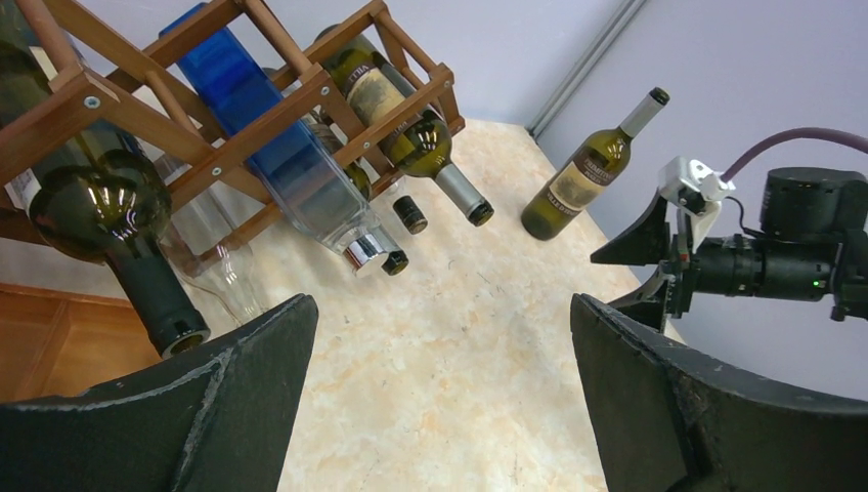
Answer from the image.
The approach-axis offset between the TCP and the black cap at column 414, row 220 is 0.32 m.
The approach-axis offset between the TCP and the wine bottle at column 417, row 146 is 0.31 m.
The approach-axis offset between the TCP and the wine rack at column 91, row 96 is 0.13 m.
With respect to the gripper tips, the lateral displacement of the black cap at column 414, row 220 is 0.04 m left.
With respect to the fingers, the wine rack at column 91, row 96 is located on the left.
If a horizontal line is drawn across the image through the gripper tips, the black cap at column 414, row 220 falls above it.
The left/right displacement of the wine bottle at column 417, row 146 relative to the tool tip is 0.03 m left.
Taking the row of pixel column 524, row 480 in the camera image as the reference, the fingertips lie above it.
